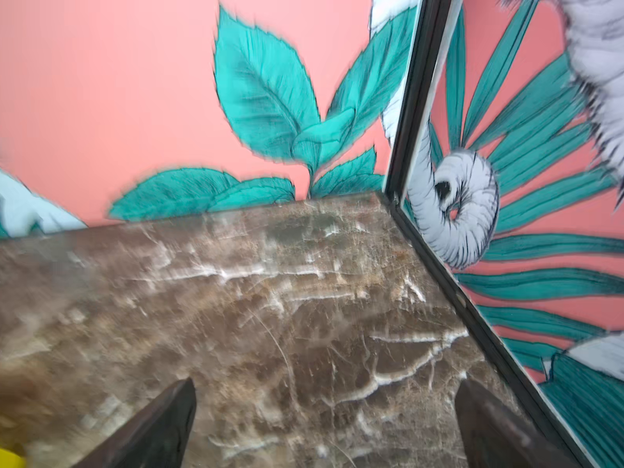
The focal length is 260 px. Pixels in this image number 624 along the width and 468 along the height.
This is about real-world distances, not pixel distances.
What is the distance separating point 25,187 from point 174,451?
50.8 centimetres

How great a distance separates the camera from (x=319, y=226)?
43.8 cm

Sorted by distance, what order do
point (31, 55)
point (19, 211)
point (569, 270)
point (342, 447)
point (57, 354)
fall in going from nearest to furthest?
point (342, 447)
point (569, 270)
point (57, 354)
point (31, 55)
point (19, 211)

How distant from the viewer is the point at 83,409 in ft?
0.835

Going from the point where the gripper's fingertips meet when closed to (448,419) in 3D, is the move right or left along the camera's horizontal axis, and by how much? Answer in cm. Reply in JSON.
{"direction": "right", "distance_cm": 12.4}

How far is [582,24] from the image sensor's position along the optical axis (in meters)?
0.224

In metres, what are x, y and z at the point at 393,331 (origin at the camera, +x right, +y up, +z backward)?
(0.096, -0.107, -0.302)

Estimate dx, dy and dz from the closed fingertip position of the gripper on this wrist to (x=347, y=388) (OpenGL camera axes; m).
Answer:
(0.033, -0.092, -0.166)

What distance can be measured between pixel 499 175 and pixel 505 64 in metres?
0.119

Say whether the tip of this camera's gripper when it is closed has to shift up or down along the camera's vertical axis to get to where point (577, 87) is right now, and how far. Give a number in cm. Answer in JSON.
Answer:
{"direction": "up", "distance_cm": 17.8}

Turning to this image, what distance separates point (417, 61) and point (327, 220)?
10.92 inches

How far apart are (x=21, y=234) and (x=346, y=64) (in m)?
0.571

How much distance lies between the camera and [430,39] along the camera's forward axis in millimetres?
392

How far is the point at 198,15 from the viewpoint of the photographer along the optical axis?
1.093 feet

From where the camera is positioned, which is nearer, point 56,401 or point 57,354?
point 56,401

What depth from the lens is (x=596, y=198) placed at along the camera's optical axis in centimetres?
22.8

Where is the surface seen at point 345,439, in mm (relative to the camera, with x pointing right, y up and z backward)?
(30, -171, -230)

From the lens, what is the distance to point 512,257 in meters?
0.315

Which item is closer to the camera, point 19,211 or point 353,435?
point 353,435

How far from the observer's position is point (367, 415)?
0.242 meters

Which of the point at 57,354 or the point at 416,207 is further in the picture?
the point at 416,207

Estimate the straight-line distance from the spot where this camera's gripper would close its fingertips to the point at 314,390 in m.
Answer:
0.190

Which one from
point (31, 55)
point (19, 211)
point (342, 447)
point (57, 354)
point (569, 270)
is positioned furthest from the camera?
point (19, 211)

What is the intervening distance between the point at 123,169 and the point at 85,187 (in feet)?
0.207

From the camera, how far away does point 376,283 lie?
1.154 ft

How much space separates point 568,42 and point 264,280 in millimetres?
397

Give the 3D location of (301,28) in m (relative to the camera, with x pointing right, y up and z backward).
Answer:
(-0.013, 0.260, -0.361)
